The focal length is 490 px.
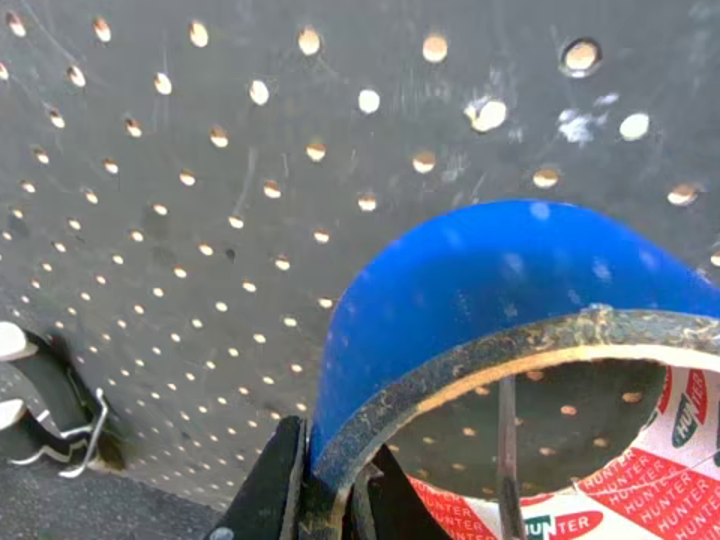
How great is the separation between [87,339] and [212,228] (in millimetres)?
114

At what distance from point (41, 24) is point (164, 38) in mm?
34

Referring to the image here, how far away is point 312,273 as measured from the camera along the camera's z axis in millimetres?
147

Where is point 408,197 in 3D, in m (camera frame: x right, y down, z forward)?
(0.012, -0.018, 0.120)

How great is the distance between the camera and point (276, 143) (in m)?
0.120

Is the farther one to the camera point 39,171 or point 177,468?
point 177,468

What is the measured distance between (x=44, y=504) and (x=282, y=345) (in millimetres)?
276

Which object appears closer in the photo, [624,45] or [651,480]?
[624,45]

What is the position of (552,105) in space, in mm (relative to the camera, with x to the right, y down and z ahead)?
(37, -32, 98)

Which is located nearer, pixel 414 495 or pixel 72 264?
pixel 414 495

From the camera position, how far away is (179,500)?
1.064 feet

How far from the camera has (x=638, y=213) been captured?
0.355 feet

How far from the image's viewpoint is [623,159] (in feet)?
0.333

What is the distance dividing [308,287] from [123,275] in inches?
2.90

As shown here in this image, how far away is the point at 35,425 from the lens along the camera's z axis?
20.4cm

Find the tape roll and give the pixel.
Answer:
[507, 285]

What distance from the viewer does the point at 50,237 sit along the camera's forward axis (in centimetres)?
17.0

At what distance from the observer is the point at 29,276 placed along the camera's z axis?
7.55 inches
